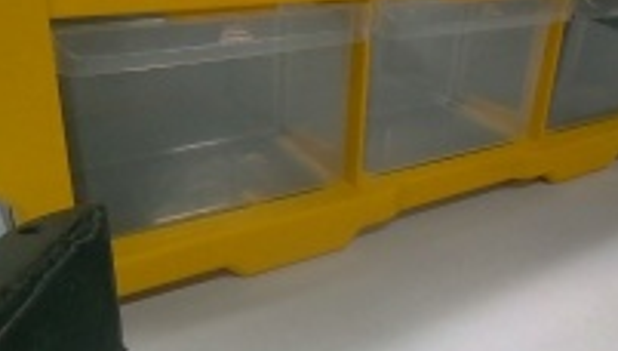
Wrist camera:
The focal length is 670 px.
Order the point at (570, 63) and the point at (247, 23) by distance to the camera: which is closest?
The point at (247, 23).
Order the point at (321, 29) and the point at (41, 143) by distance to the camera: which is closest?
The point at (41, 143).
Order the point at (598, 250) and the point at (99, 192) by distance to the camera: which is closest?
The point at (99, 192).
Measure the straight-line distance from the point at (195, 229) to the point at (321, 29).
9.2 cm.
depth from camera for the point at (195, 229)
26.6 cm.
